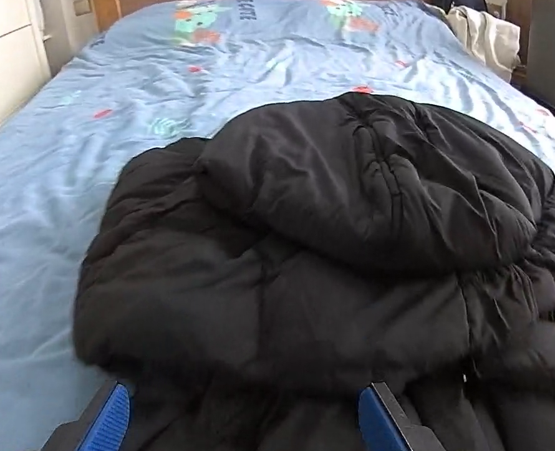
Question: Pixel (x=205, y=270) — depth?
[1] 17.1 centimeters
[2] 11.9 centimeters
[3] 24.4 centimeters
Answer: 3

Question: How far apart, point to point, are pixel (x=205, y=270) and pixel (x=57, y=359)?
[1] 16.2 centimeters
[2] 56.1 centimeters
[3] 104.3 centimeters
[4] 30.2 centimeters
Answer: 1

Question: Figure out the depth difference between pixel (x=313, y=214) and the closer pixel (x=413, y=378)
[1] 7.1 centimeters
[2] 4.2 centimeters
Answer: 2

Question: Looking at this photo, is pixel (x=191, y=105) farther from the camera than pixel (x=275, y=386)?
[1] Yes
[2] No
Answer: 1

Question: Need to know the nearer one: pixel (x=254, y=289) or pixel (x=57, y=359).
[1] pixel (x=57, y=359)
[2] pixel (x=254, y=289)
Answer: 2

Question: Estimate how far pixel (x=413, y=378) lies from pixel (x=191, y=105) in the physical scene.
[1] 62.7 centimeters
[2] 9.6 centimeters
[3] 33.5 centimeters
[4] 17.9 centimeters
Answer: 1

